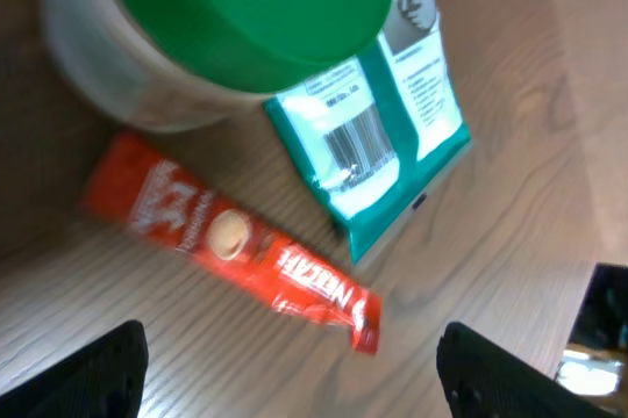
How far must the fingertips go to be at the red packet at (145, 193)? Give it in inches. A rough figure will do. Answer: Around 3 in.
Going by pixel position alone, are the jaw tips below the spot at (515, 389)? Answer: No.
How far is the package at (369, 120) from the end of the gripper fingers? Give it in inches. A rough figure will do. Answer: Around 5 in.
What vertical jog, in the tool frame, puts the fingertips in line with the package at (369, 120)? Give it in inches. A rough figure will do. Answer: Up: 1 in.
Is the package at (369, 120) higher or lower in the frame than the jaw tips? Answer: Higher.
